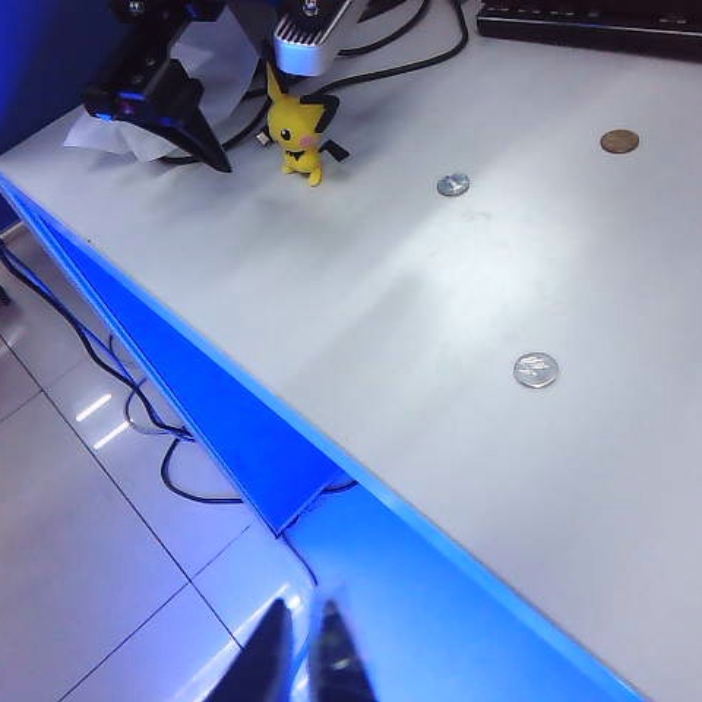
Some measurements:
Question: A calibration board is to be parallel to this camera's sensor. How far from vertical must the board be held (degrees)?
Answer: 49

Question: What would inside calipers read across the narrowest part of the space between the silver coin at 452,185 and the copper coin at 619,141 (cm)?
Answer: 7.6

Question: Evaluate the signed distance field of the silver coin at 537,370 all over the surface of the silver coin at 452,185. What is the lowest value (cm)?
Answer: 12.3

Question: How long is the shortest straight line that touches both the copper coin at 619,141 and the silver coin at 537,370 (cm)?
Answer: 14.5

